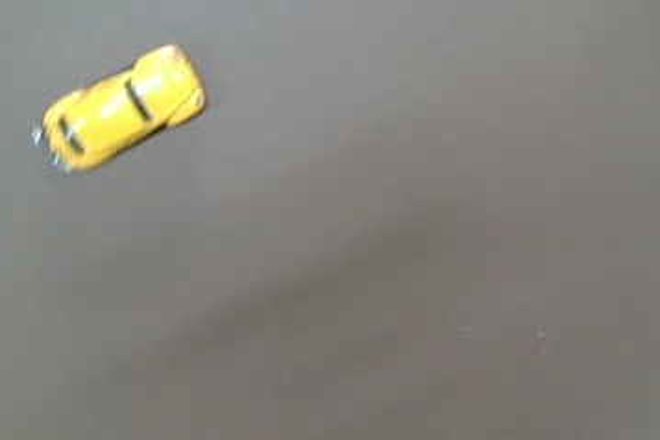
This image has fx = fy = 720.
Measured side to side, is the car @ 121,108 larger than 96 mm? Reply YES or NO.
NO
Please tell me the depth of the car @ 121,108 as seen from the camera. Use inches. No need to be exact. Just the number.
18
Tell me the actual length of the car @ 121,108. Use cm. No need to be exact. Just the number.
11
